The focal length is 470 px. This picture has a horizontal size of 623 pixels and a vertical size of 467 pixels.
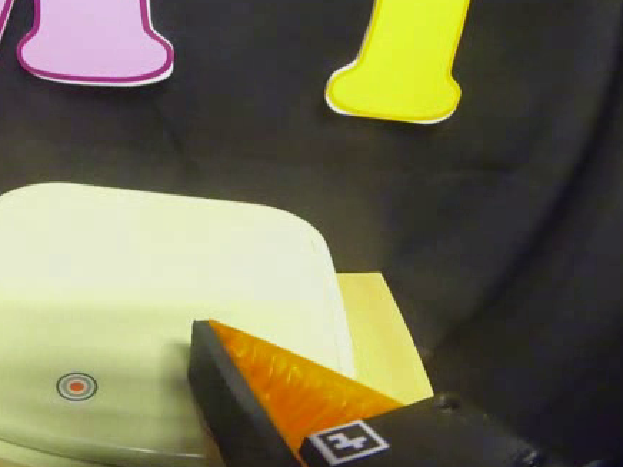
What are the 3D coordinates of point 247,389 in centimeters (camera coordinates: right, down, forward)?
(-1.3, 4.9, 12.4)

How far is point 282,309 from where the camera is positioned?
0.214 metres

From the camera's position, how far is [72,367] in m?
0.150

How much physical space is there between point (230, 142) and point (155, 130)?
81 mm

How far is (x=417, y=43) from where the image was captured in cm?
42.8

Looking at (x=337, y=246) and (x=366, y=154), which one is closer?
(x=366, y=154)

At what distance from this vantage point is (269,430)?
0.104 m

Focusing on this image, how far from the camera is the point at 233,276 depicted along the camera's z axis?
0.739 feet

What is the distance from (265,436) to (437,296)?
0.716 m

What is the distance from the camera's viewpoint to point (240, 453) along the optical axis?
0.364 ft

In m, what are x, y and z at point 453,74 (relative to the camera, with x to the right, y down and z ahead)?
(0.173, -0.173, 0.468)

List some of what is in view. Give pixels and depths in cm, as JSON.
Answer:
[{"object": "lid", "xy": [107, 284], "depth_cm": 19.4}]

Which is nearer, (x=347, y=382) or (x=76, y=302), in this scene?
(x=347, y=382)

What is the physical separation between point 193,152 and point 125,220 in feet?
0.774

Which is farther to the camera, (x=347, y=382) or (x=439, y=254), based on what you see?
(x=439, y=254)

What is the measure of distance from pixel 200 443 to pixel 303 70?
37.8 centimetres

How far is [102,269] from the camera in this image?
0.667ft

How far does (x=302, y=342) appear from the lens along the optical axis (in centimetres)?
20.0
